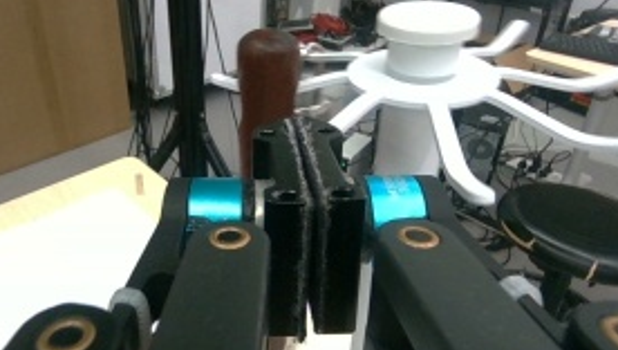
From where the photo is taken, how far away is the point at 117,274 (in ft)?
2.03

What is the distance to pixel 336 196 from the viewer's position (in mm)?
83

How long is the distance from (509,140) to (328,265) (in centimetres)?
245.7

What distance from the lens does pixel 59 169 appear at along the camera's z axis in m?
1.96

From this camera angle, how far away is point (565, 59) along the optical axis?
1.47 m

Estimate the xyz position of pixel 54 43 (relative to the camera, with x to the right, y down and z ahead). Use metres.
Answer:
(-1.041, -0.536, 1.843)

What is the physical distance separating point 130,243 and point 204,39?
105.8 centimetres

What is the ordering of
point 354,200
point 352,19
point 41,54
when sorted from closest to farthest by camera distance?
1. point 354,200
2. point 41,54
3. point 352,19

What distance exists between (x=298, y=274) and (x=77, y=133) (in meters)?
2.28

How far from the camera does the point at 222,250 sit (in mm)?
67

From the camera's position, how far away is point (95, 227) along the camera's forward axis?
0.69 m

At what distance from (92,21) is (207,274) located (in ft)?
7.15

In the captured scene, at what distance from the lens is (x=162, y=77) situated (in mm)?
2193

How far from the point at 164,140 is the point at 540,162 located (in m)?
1.57

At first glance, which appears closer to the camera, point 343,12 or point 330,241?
point 330,241

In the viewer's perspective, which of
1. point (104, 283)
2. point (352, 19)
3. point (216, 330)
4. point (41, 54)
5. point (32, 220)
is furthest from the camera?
point (352, 19)

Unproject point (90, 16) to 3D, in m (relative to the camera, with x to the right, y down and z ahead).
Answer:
(-0.920, -0.666, 1.910)

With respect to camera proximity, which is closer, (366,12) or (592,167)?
(592,167)

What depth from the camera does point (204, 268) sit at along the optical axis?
63 mm

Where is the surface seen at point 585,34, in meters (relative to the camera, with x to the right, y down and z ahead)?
(0.847, -0.437, 1.600)

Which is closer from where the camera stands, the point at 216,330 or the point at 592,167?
the point at 216,330

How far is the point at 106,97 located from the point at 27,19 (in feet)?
1.66

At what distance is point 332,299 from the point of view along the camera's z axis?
8.8 centimetres
